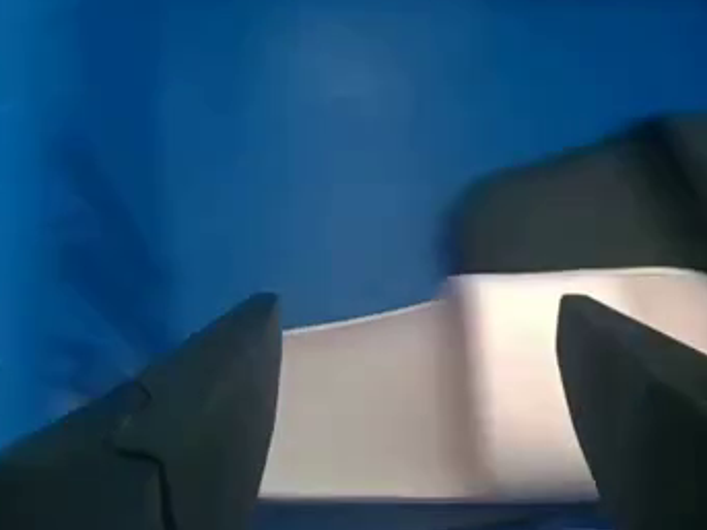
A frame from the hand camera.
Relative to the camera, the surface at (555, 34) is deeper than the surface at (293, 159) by 5.8 centimeters.
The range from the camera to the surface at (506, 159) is 39.7 centimeters.
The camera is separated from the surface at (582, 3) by 44.8 centimeters.
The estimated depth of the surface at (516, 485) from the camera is 26.4 centimeters.
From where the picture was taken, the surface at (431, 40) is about 41.8 centimeters away.
